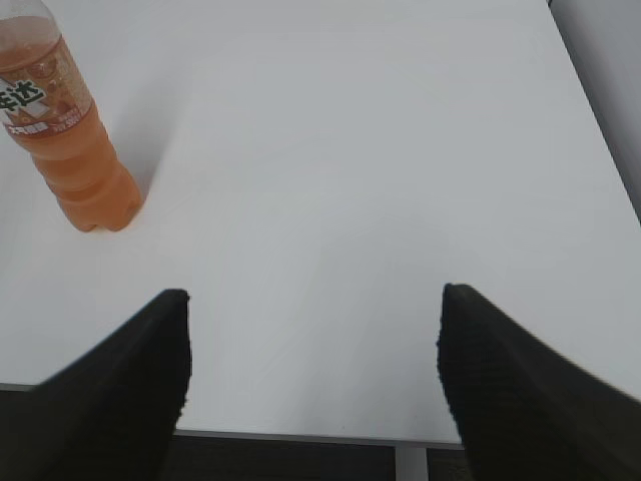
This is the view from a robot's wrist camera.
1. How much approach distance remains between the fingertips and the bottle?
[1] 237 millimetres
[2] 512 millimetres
[1] 237 millimetres
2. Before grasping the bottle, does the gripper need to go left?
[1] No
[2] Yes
[2] Yes
